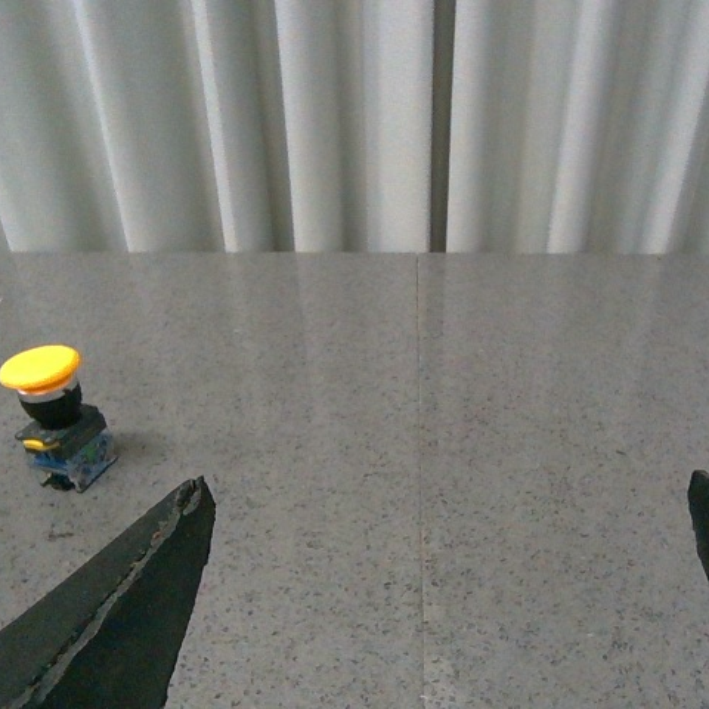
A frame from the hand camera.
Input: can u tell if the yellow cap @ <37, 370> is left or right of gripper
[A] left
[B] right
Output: A
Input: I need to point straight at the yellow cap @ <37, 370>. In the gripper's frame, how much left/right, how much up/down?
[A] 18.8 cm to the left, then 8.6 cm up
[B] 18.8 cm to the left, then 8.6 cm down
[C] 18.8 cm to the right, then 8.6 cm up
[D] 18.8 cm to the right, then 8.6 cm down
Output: B
